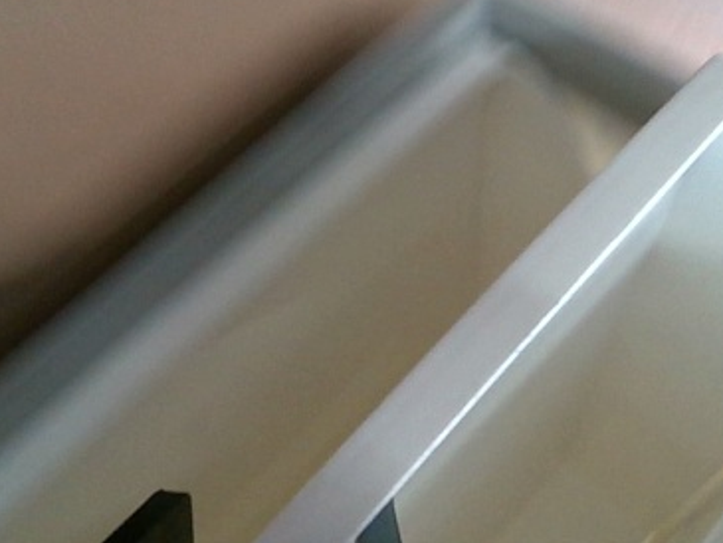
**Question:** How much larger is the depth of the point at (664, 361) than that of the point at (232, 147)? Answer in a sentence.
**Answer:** The point at (664, 361) is 64 mm farther back.

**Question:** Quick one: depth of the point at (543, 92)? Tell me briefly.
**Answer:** 208 mm or so.

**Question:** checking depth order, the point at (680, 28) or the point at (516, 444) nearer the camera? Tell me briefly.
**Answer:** The point at (516, 444), I think.

